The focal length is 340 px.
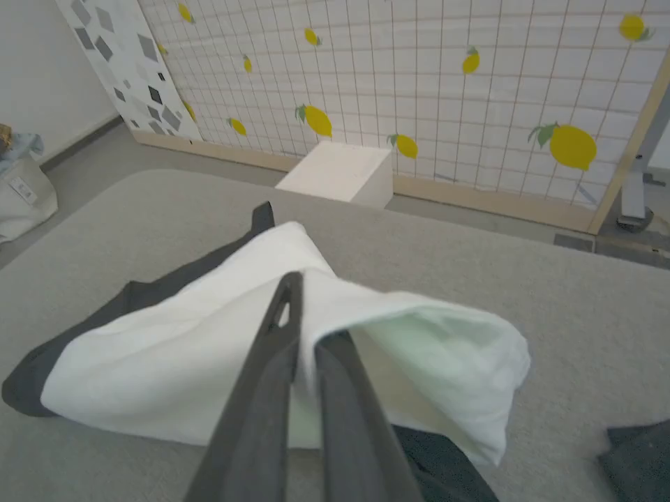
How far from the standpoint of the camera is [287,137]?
1.02 metres

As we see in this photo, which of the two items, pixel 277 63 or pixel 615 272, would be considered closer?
pixel 615 272

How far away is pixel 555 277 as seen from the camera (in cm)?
31.5

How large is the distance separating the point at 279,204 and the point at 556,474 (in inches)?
14.21

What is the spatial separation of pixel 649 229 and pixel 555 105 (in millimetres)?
336

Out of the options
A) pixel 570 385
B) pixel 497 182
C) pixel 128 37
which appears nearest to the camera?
pixel 570 385

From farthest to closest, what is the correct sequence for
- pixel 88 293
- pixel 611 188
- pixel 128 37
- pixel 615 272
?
pixel 128 37, pixel 611 188, pixel 88 293, pixel 615 272

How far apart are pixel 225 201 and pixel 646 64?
658mm

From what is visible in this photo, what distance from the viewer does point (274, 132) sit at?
1039 millimetres

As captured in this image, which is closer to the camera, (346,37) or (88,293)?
(88,293)

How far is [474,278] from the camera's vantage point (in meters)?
0.32

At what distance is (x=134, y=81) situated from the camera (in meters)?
1.20

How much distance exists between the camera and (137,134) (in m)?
1.47

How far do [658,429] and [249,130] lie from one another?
1.10 metres

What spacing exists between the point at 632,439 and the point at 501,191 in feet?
2.21

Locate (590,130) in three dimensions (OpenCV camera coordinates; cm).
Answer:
(44.4, -21.1, 64.8)

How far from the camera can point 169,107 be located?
1209 mm

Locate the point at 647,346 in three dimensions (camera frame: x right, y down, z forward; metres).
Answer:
(0.219, 0.068, 0.264)

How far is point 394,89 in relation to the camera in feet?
2.52

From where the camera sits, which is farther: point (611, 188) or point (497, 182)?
point (497, 182)

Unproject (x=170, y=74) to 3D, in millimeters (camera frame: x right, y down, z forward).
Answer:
(-546, -593, 1076)

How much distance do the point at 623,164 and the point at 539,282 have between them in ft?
1.69

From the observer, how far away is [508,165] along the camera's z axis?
76.6 cm
